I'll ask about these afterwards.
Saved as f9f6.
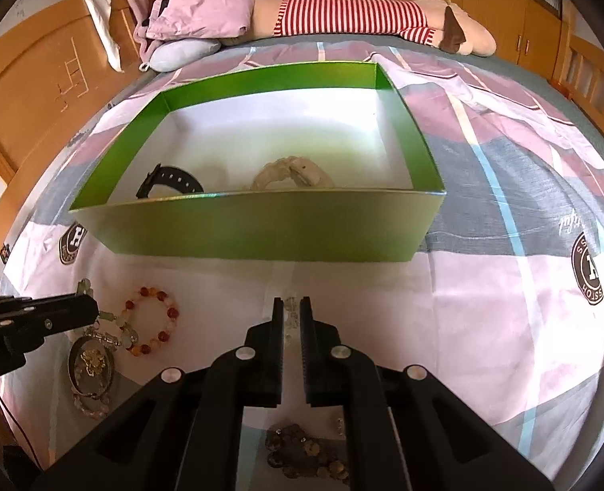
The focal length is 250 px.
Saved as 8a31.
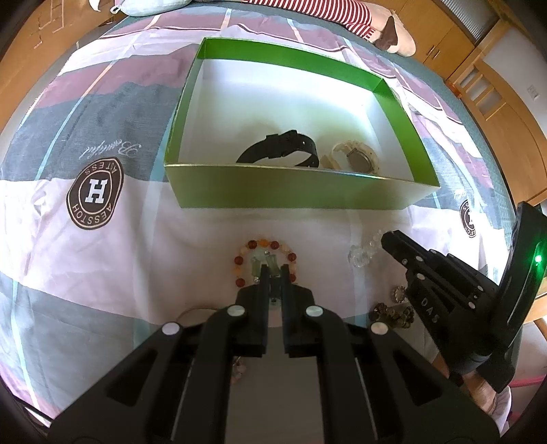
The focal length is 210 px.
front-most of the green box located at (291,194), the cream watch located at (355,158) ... The green box
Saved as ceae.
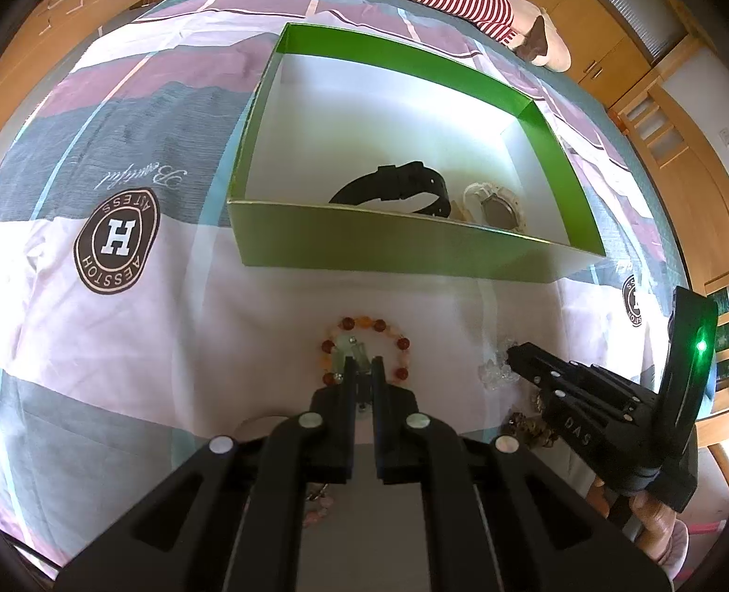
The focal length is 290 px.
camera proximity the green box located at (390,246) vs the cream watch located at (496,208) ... The green box
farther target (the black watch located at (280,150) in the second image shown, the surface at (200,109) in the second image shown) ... The surface at (200,109) in the second image shown
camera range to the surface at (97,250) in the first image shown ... 203mm
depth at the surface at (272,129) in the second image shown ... 240mm
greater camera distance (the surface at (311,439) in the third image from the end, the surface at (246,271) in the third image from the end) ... The surface at (246,271) in the third image from the end
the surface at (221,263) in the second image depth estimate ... 174mm
